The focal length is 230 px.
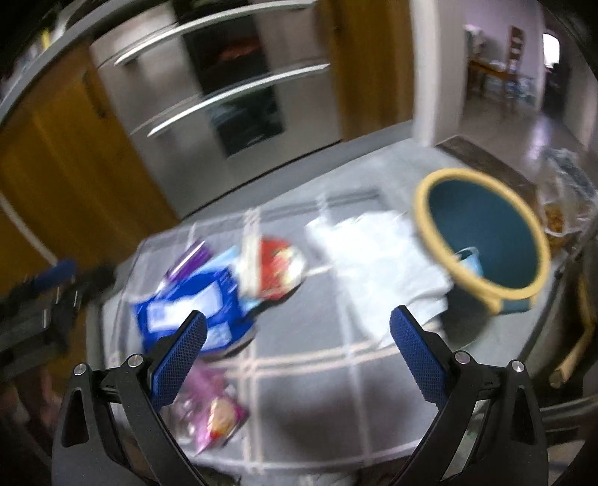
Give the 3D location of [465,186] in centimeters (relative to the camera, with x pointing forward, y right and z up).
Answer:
(33.8, 31.0, 11.2)

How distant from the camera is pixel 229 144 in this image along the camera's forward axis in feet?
1.874

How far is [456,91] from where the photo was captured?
0.687m

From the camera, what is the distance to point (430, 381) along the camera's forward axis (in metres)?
0.065

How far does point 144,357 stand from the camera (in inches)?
2.59

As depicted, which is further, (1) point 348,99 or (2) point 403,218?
(1) point 348,99

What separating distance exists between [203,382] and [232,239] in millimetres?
237

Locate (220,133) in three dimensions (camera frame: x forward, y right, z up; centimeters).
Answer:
(53.5, -20.9, 30.1)

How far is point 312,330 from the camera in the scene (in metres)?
0.263

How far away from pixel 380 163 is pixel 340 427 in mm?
857

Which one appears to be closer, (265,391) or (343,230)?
(265,391)

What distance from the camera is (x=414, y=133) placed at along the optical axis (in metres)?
0.886

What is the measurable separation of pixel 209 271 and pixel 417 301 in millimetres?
253

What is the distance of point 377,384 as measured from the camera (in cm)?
20.6

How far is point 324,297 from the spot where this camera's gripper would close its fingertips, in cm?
16.2

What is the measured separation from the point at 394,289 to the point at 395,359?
0.083m

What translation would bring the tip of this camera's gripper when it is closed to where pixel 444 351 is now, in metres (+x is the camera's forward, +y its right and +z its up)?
(-0.061, 0.055, -0.004)

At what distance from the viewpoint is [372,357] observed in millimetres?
227

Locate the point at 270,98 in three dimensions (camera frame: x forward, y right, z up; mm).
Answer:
(534, -79, 403)

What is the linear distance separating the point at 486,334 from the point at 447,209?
31.5cm

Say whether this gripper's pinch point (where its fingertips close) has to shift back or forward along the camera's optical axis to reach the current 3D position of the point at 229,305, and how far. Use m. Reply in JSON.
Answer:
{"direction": "forward", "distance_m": 0.118}

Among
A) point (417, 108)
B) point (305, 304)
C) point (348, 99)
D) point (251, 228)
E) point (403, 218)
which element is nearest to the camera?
point (305, 304)

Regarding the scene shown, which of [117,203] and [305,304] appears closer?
[305,304]

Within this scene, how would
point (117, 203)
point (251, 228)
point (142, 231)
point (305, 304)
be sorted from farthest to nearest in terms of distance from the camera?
1. point (142, 231)
2. point (117, 203)
3. point (251, 228)
4. point (305, 304)

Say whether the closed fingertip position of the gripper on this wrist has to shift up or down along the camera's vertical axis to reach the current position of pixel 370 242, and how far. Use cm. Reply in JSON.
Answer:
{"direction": "up", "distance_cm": 4.2}

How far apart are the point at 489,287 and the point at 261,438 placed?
0.313 m

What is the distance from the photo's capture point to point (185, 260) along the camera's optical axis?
0.331 m
